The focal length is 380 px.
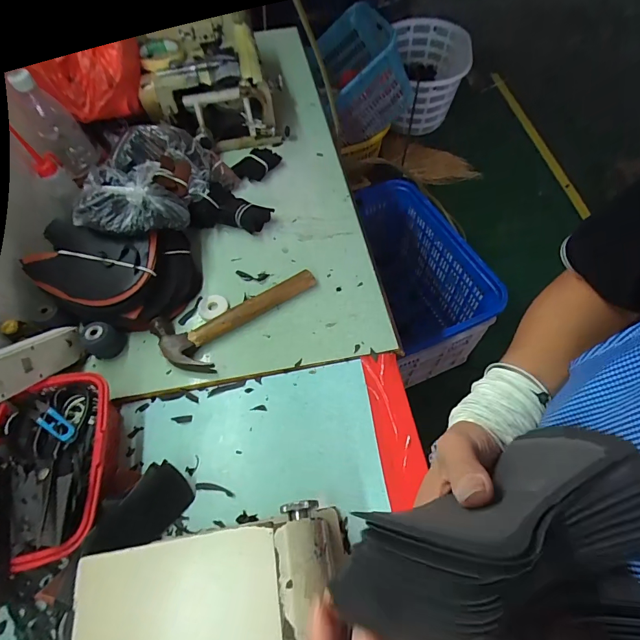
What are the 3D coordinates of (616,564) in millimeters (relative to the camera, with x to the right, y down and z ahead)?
(137, 113, 175)

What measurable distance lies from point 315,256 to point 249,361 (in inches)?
9.08

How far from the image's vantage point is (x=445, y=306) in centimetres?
141.7

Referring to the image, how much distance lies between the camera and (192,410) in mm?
557

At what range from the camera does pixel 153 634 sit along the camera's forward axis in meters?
0.312

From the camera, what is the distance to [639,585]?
0.170 m

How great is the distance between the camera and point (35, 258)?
1.946 ft

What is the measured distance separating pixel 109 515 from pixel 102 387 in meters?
0.163

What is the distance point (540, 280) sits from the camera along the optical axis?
152.7 centimetres

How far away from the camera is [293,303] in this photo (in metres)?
0.632

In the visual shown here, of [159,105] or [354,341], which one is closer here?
[354,341]

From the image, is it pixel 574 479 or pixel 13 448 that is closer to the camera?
pixel 574 479

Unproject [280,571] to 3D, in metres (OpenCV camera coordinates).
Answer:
(-0.035, 0.217, 0.327)

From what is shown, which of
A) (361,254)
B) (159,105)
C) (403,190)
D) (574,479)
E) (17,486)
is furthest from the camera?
(403,190)

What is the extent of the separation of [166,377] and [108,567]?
27.8cm

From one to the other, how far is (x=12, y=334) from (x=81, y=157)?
0.422 m

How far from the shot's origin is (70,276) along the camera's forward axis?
0.587m

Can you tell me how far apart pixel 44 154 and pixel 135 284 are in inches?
13.84

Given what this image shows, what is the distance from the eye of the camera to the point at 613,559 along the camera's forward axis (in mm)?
175

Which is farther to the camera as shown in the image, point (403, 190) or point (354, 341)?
point (403, 190)

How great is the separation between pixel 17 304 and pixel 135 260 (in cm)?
19.6

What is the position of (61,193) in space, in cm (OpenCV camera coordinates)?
(-50.3, -24.6, 73.3)

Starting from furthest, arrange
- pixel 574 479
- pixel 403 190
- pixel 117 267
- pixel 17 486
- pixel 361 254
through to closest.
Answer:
pixel 403 190 → pixel 361 254 → pixel 117 267 → pixel 17 486 → pixel 574 479
